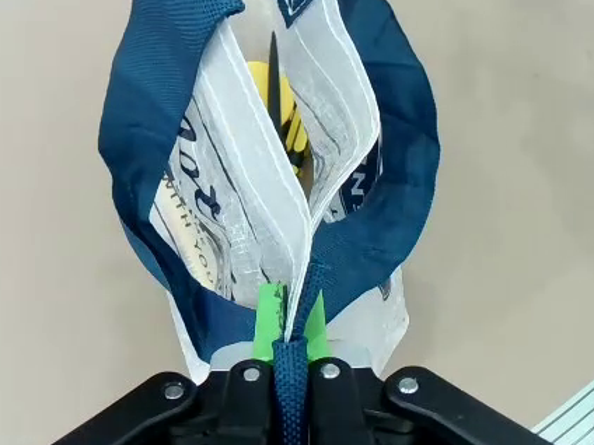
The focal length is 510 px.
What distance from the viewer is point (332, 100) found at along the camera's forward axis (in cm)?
13.8

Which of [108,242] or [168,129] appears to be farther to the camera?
[108,242]

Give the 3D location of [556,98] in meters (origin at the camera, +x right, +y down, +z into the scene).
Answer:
(0.244, -0.113, 0.423)

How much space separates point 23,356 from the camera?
375 mm

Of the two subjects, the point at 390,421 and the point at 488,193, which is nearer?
the point at 390,421

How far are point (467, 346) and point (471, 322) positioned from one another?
21 millimetres

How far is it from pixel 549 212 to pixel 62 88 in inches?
17.21

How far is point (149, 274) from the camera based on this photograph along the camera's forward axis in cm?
38.7

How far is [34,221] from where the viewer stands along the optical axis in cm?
37.8

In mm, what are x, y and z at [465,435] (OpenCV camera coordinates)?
(33, 42, 89)

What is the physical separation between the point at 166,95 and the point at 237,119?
0.024 meters

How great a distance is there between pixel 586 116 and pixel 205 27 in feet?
1.422

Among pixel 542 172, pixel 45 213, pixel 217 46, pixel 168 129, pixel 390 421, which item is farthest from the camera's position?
pixel 542 172

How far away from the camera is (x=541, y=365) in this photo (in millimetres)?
416

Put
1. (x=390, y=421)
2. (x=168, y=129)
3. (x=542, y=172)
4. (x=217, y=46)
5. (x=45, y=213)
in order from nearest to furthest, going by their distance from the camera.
(x=390, y=421) → (x=217, y=46) → (x=168, y=129) → (x=45, y=213) → (x=542, y=172)

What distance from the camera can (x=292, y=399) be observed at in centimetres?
10.9

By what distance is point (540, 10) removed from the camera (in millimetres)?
424

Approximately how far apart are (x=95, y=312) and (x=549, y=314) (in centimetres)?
39.1

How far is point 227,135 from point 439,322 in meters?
0.325

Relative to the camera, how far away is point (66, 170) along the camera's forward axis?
0.382 meters

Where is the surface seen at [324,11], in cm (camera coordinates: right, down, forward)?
(0.7, -5.5, 12.5)

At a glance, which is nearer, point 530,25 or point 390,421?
point 390,421

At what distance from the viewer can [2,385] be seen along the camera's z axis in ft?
1.223
